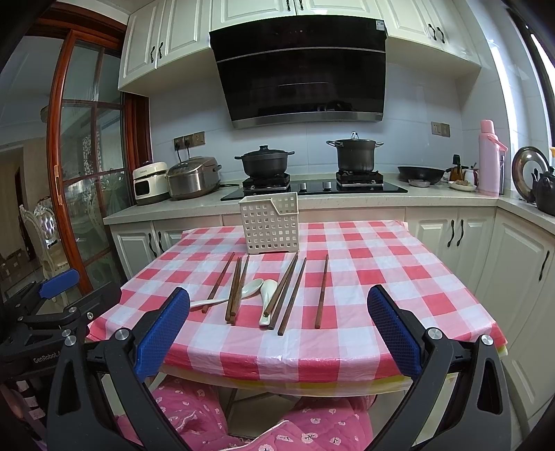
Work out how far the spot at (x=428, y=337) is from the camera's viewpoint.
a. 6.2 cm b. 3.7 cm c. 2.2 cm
a
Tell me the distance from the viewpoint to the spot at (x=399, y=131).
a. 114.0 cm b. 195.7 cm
a
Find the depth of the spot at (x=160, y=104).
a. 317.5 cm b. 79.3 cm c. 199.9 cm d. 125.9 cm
d
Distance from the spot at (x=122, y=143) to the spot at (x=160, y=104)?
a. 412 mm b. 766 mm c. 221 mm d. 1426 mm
a
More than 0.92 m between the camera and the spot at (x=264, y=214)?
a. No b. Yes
a
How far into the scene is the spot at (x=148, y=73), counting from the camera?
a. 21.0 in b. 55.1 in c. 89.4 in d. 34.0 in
d
